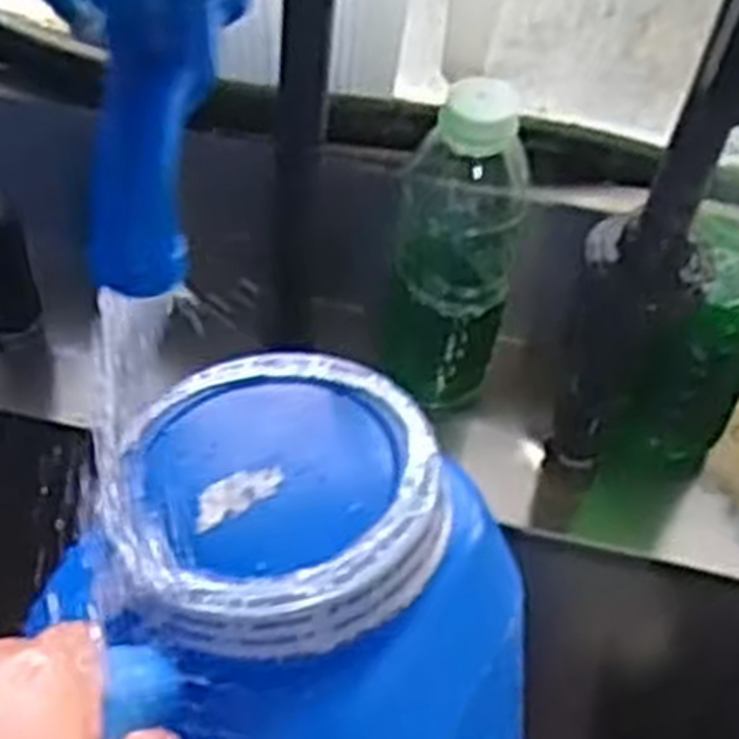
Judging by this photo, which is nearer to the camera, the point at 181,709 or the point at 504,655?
the point at 181,709

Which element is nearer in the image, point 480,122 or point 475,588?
point 475,588

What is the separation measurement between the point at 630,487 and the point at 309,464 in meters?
0.265

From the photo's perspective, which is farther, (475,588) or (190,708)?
(475,588)

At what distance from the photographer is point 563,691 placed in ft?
2.904

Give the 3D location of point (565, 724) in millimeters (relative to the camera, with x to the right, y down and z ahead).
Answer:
(136, 246, 886)

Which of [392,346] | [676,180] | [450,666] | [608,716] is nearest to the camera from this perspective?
[450,666]

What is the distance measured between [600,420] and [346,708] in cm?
25.4

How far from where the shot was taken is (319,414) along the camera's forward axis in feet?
1.536

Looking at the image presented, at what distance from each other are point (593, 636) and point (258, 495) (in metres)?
0.484

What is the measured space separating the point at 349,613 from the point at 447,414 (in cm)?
27.6

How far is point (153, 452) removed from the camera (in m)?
0.462

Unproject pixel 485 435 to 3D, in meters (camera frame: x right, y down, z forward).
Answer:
(0.065, 0.038, 0.730)

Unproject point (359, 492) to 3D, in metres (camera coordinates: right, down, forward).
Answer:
(-0.003, 0.042, 0.443)

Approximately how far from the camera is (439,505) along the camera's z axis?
445 millimetres

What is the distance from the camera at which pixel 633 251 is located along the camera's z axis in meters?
0.532

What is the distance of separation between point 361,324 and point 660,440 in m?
0.165

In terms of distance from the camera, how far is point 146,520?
44.2cm

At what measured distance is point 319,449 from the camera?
0.458 m

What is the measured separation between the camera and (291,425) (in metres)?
0.466

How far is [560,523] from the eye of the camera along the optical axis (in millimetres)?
683

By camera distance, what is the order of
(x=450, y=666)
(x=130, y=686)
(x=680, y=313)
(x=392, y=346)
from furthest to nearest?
1. (x=392, y=346)
2. (x=680, y=313)
3. (x=450, y=666)
4. (x=130, y=686)

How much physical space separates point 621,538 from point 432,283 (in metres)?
0.174
